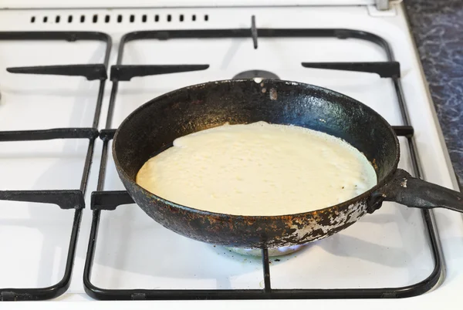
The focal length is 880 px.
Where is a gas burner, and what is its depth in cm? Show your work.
Pixel: (270, 251)
Edges: (226, 248), (306, 244)
Size in the image = sqrt((306 - 226)**2 + (248 - 244)**2) = 80 px
Physical size ~ 7.0 cm
Depth = focal length * physical size / size in the image = 880 * 7.0 / 80 = 77.0 cm
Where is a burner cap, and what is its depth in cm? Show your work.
Pixel: (256, 75)
Edges: (233, 76), (278, 77)
Size in the image = sqrt((278 - 233)**2 + (77 - 76)**2) = 45 px
Physical size ~ 5.1 cm
Depth = focal length * physical size / size in the image = 880 * 5.1 / 45 = 99.7 cm
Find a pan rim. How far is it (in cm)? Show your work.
Pixel: (252, 217)
Edges: (113, 153), (398, 160)
Size in the image = sqrt((398 - 113)**2 + (160 - 153)**2) = 285 px
Physical size ~ 22.4 cm
Depth = focal length * physical size / size in the image = 880 * 22.4 / 285 = 69.2 cm
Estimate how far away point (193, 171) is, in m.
0.803
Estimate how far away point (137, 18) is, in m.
1.070
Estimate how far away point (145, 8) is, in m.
1.079
